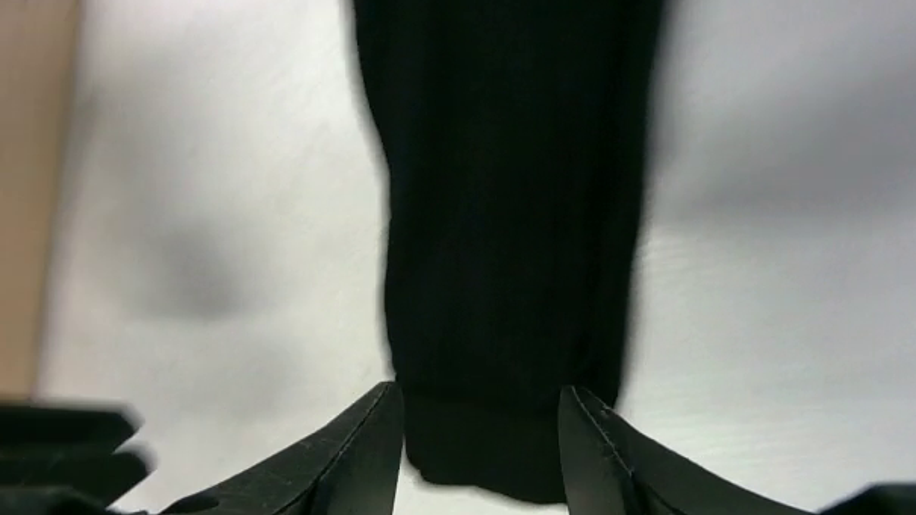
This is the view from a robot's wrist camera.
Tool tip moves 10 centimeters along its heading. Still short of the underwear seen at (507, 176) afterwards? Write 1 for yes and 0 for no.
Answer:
0
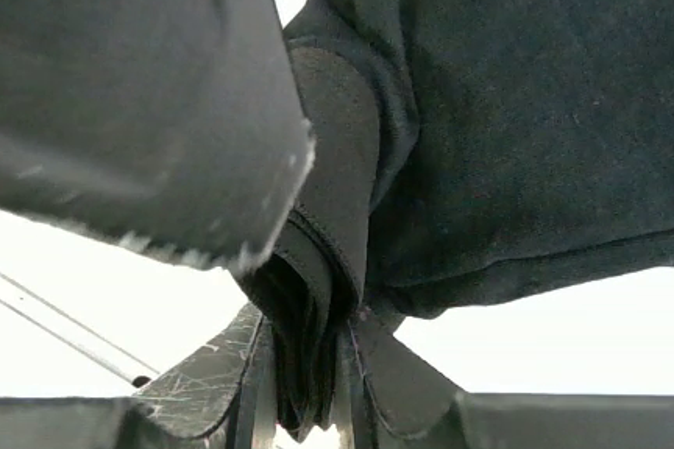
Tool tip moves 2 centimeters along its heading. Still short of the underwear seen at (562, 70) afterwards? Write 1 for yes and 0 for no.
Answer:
1
